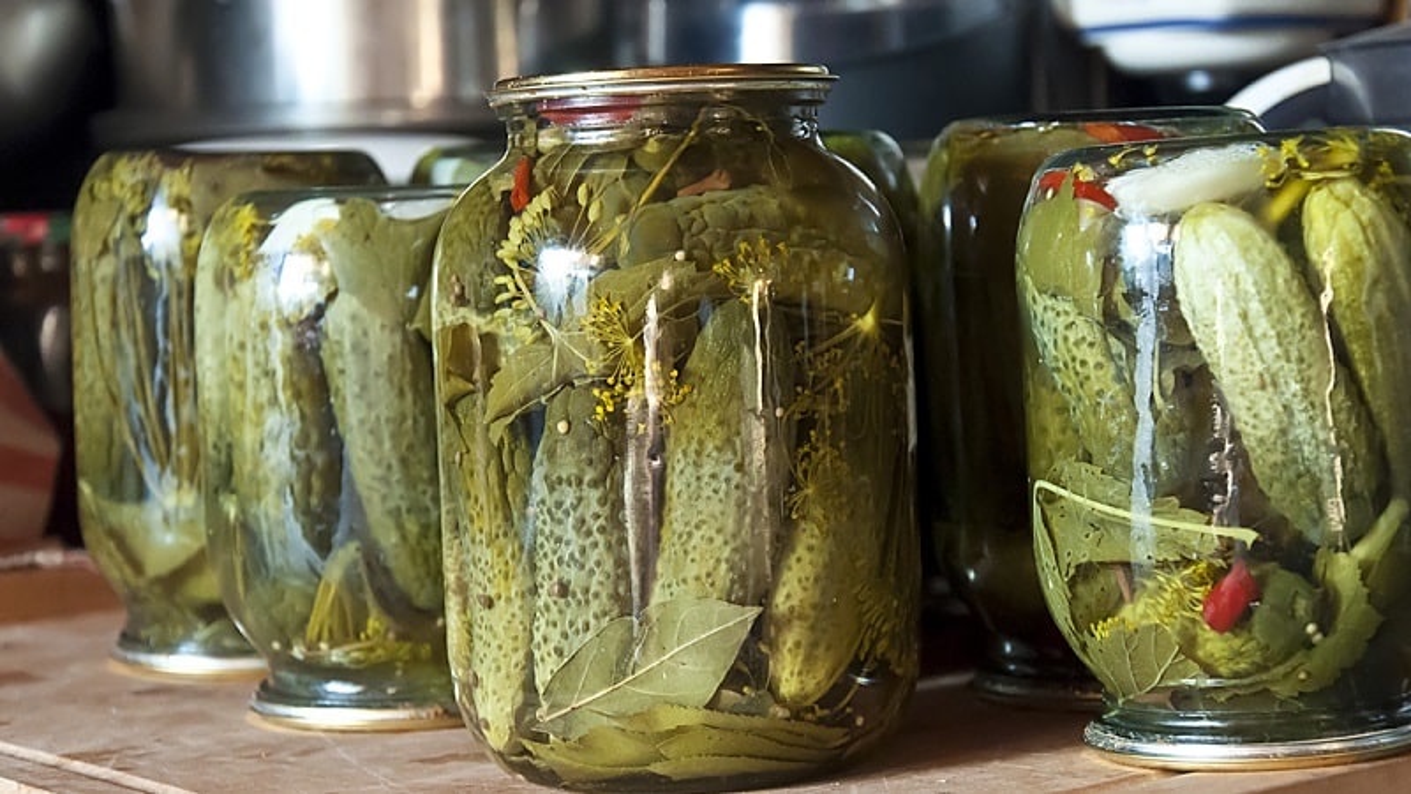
What's the minimum gripper opening that fits around the gherkin at <575, 530> in centimeters? Return JSON.
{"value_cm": 2.4}
Which is bigger, the glass jar at <995, 383> or the metal jar lid at <667, 82>? Return JSON.
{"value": "glass jar"}
How far is the metal jar lid at <667, 82> from where the picture was taken in centimeters? Return JSON.
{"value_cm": 83.0}
